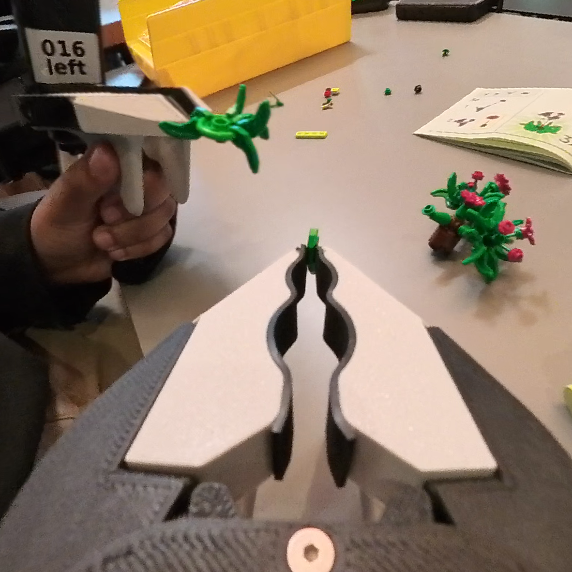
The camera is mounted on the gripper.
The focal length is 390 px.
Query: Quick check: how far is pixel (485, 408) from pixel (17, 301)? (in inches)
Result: 12.8
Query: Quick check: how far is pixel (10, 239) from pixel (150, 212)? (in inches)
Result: 4.1
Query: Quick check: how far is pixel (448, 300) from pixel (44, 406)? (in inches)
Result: 9.9
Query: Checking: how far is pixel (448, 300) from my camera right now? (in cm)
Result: 21.4
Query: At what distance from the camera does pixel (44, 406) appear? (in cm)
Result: 25.0
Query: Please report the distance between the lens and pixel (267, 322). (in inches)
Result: 3.8
